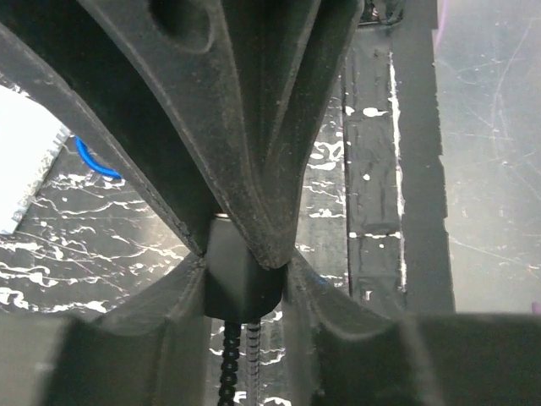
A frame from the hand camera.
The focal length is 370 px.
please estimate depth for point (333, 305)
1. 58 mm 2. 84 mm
2

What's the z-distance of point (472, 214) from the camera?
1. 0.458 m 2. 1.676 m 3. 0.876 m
1

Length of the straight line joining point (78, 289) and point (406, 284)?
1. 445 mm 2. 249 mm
1

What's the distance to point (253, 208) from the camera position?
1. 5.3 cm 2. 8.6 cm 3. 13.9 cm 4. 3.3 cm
2

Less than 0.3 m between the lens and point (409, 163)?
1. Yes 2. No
2

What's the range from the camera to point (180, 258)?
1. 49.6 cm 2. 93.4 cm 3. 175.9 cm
1

